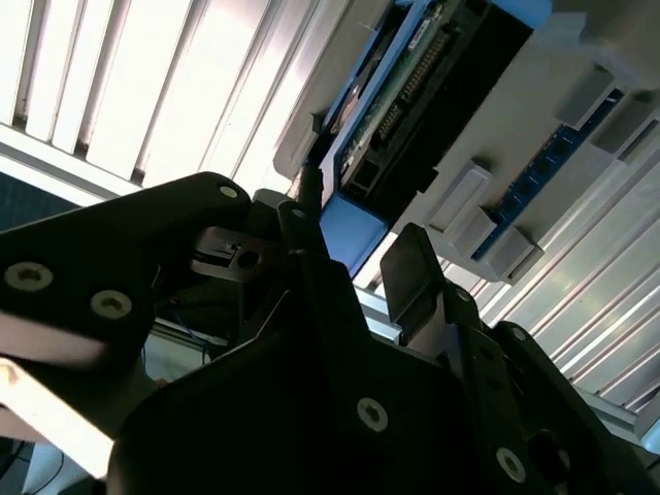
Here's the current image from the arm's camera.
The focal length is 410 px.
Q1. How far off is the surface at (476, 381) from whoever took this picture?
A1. 0.080 meters

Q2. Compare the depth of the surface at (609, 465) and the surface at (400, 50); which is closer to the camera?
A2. the surface at (609, 465)

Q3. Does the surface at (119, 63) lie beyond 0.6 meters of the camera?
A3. no

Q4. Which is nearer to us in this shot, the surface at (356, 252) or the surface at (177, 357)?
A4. the surface at (356, 252)

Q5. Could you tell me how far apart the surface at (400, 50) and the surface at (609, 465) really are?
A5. 0.133 meters

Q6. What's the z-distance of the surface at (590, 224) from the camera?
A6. 0.314 meters

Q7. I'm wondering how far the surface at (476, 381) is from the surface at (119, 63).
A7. 0.272 meters

